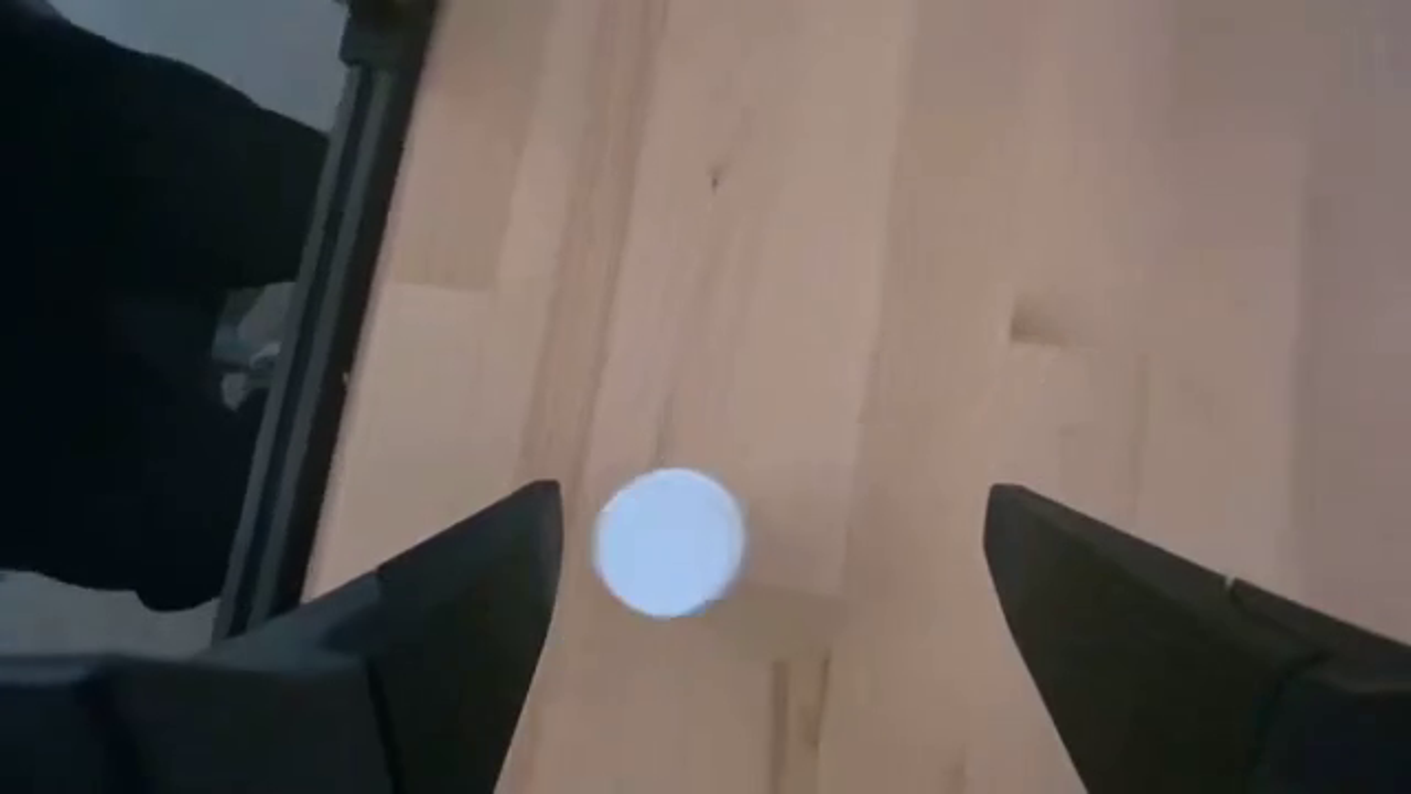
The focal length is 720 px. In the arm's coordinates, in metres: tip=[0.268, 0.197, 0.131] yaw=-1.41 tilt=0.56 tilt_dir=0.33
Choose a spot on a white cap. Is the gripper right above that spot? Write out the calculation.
White cap: pixel (669, 532)
Spot straight below the gripper: (778, 528)
Offset right in the picture ≈ -0.029 m
Offset up in the picture ≈ -0.001 m
Picture right, in the arm's axes = (cos(yaw), sin(yaw)) = (cos(-1.41), sin(-1.41)) = (0.160, -0.987)
Picture up, in the arm's axes = (-sin(yaw), cos(yaw)) = (0.987, 0.160)
Move = offset right × picture right + offset up × picture up = -0.029 × (0.160, -0.987) + (-0.001) × (0.987, 0.160) = (-0.006, 0.028) m
Target = tip + move = (0.268, 0.197) + (-0.006, 0.028) = (0.262, 0.225) m
Distance to move = √((-0.006)² + 0.028²) = 0.029 m
Lined up (within 0.02 m)? 0.029 ≥ 0.02, so no
